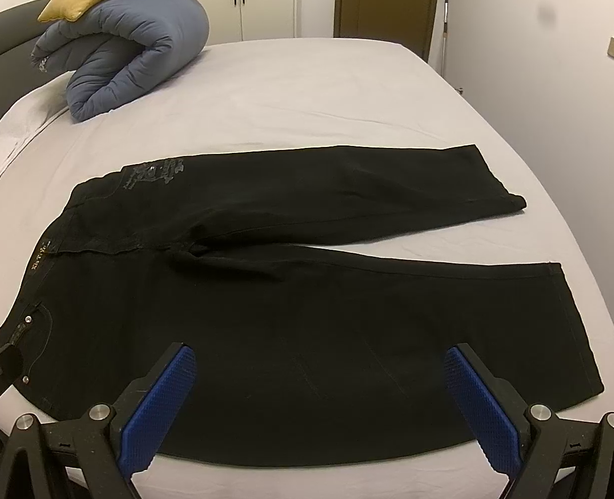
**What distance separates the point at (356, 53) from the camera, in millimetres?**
About 1141 millimetres

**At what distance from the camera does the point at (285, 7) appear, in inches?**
About 89.6 inches

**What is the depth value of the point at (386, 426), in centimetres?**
About 27.5 centimetres

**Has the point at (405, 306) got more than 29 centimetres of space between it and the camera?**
Yes

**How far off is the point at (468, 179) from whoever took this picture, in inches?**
About 21.7 inches

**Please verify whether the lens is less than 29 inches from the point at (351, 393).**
Yes

